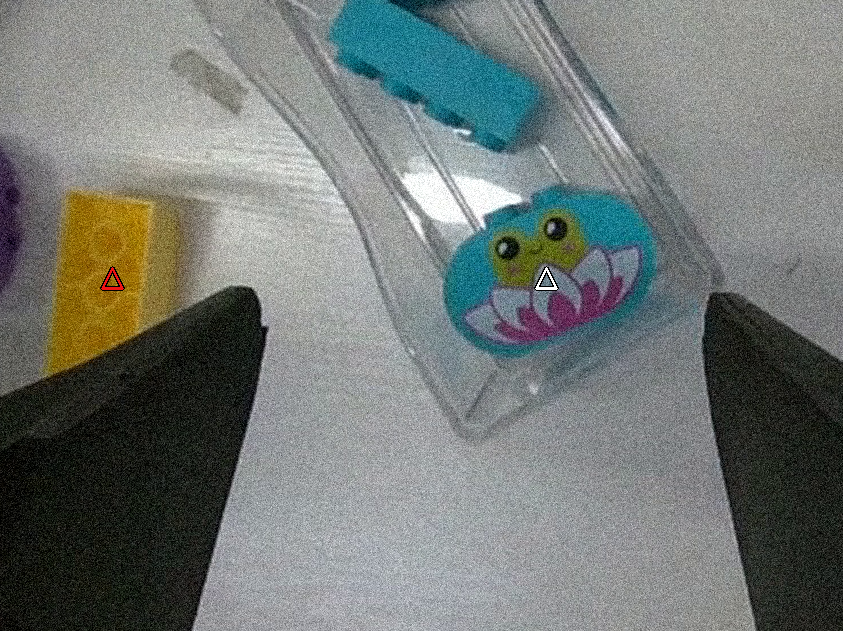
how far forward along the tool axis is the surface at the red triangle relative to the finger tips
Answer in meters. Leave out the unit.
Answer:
0.083
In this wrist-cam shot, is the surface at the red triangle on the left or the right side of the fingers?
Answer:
left
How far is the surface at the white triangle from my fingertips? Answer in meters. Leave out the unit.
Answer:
0.110
